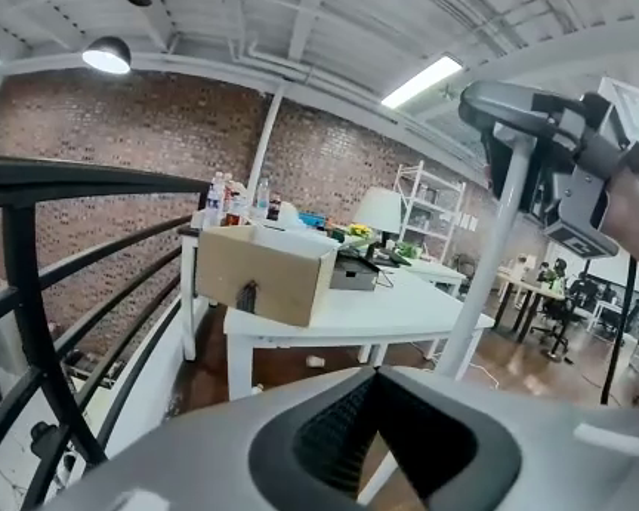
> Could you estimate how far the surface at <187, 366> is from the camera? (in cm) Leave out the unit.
115.5
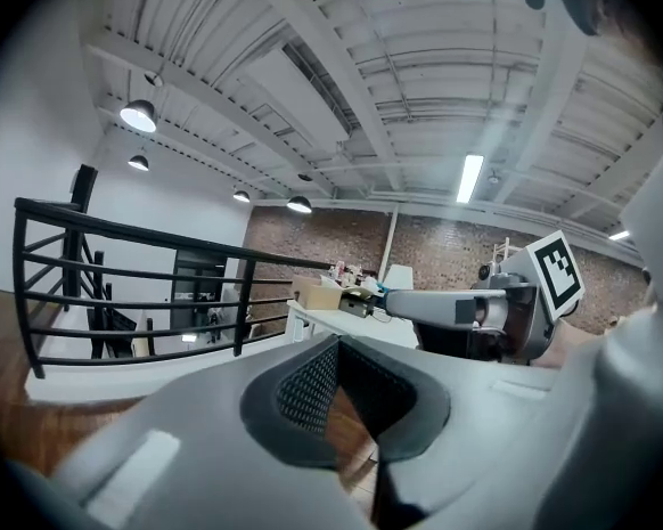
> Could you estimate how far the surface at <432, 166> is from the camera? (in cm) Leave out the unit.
246.3
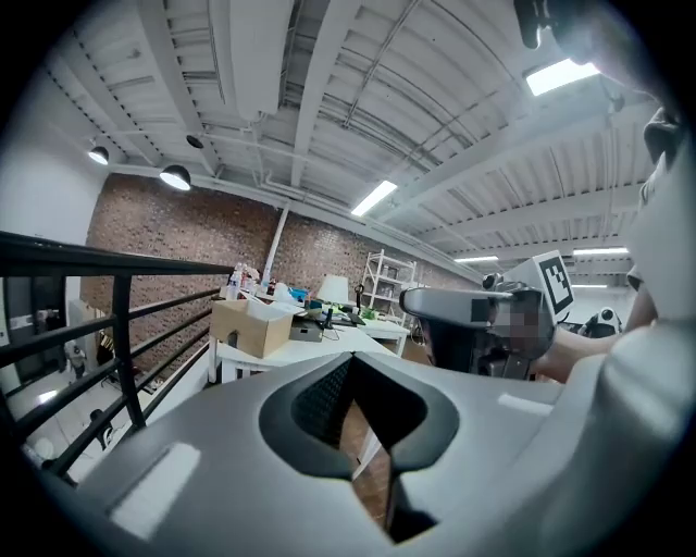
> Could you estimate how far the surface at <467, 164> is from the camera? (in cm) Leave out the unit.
145.3
